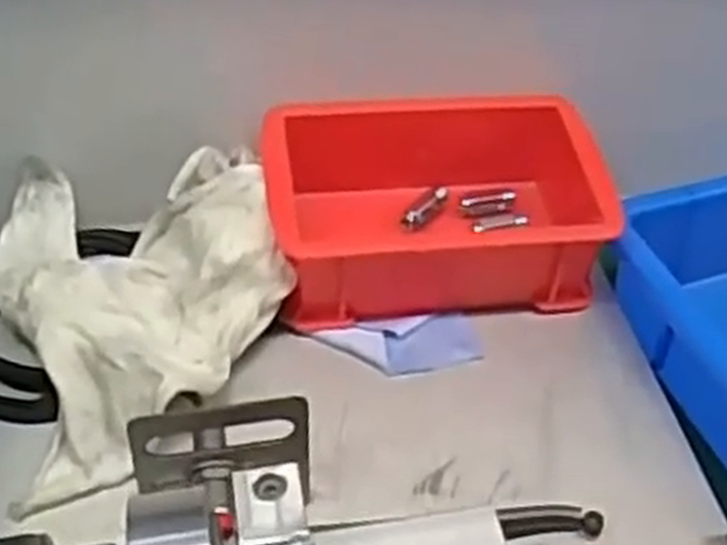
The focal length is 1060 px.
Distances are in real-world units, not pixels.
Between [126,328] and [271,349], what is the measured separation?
0.063 metres

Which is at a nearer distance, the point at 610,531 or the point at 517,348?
the point at 610,531

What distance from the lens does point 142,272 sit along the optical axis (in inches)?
17.95

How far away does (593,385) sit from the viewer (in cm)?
45.2

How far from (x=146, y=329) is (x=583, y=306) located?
0.194 m

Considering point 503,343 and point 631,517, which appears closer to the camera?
point 631,517

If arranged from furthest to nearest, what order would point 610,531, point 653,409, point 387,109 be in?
point 387,109, point 653,409, point 610,531

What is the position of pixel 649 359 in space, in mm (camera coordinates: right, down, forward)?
(130, 40, 474)

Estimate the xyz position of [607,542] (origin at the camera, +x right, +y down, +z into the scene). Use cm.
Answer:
(9.2, 10.2, 39.8)

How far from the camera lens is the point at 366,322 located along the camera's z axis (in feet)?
1.537

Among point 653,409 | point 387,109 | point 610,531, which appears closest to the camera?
point 610,531

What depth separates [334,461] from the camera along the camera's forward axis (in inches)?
16.59

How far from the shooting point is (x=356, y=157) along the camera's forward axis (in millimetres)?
508

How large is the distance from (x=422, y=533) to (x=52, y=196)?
0.243 meters

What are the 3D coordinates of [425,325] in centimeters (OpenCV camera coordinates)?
(2.8, 2.4, 46.9)

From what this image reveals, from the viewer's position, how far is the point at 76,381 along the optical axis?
421 mm

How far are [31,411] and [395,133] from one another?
0.205 meters

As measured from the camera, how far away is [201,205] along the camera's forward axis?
45.8 cm

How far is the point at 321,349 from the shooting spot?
1.525ft

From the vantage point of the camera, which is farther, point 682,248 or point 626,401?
point 682,248

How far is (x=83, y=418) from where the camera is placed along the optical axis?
417mm

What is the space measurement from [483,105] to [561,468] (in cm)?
18.0

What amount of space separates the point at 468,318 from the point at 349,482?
0.099 m
